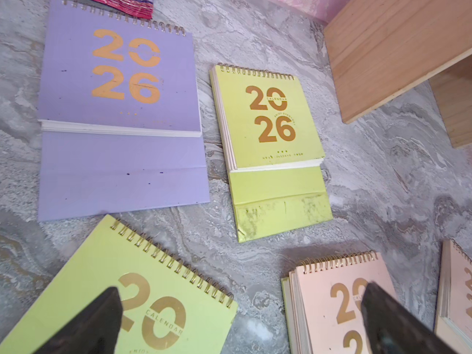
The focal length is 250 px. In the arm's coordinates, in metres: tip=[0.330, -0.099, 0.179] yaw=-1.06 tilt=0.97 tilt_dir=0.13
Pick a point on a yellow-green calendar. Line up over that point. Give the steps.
Yellow-green calendar: at (178, 312)
Where the gripper would land: (163, 281)
Offset right in the picture ≈ 0.016 m
Offset up in the picture ≈ -0.024 m
Picture right, in the arm's axes = (cos(yaw), sin(yaw)) = (cos(-1.06), sin(-1.06)) = (0.489, -0.872)
Picture up, in the arm's axes = (-sin(yaw), cos(yaw)) = (0.872, 0.489)
Move = offset right * picture right + offset up * picture up = 0.016 * (0.489, -0.872) + (-0.024) * (0.872, 0.489) = (-0.013, -0.026) m
New position = tip + move = (0.330, -0.099) + (-0.013, -0.026) = (0.317, -0.125) m
Length of the move = sqrt((-0.013)^2 + (-0.026)^2) = 0.029 m
Already lined up (within 0.02 m)? 0.029 >= 0.02, so no
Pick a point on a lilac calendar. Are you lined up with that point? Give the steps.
Lilac calendar: at (117, 77)
Where the gripper would land: (163, 281)
Offset right in the picture ≈ -0.070 m
Offset up in the picture ≈ 0.185 m
Picture right, in the arm's axes = (cos(yaw), sin(yaw)) = (cos(-1.06), sin(-1.06)) = (0.489, -0.872)
Picture up, in the arm's axes = (-sin(yaw), cos(yaw)) = (0.872, 0.489)
Move = offset right * picture right + offset up * picture up = -0.070 * (0.489, -0.872) + 0.185 * (0.872, 0.489) = (0.127, 0.152) m
New position = tip + move = (0.330, -0.099) + (0.127, 0.152) = (0.457, 0.053) m
Length of the move = sqrt(0.127^2 + 0.152^2) = 0.198 m
Lined up (within 0.02 m)? 0.198 >= 0.02, so no
